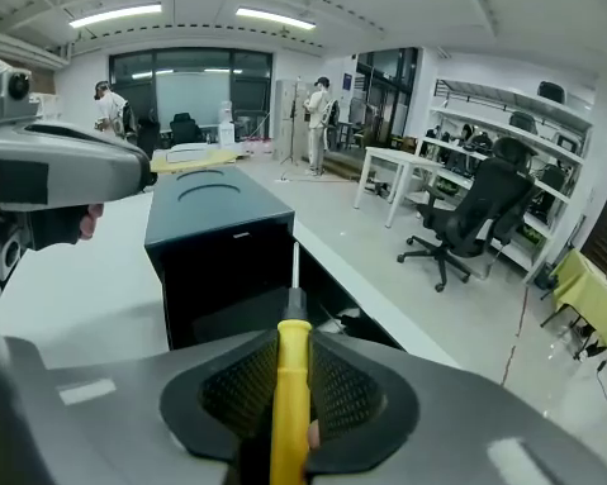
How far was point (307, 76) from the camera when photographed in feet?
12.688

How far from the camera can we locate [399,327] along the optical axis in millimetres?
183

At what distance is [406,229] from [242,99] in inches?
177.67

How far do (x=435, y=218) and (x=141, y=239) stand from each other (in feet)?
5.293

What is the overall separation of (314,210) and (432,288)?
1482mm

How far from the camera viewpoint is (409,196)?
2648mm

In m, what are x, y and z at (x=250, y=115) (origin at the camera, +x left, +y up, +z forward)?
(1.279, 3.102, 4.060)

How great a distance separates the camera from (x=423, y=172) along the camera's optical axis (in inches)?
108.95

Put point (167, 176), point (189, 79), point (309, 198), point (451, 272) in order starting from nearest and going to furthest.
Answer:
point (167, 176), point (451, 272), point (309, 198), point (189, 79)

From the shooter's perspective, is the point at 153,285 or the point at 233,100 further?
the point at 233,100

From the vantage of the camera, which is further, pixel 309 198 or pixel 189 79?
pixel 189 79

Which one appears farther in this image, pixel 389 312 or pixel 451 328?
pixel 451 328

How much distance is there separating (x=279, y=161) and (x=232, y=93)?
2023 millimetres

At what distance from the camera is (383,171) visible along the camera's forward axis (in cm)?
343.2

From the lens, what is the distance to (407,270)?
1.520 meters

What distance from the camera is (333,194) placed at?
276.3cm

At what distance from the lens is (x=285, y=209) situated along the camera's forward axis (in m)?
0.211

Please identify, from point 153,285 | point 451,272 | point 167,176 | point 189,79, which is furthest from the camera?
point 189,79

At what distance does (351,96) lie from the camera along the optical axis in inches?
181.72

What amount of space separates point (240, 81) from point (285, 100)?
126.3 centimetres

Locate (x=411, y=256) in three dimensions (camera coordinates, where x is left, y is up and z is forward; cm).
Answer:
(-92.9, -12.1, 153.2)

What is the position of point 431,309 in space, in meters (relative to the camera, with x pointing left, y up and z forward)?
(-0.921, -0.482, 1.197)

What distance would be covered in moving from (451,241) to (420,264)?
487 mm
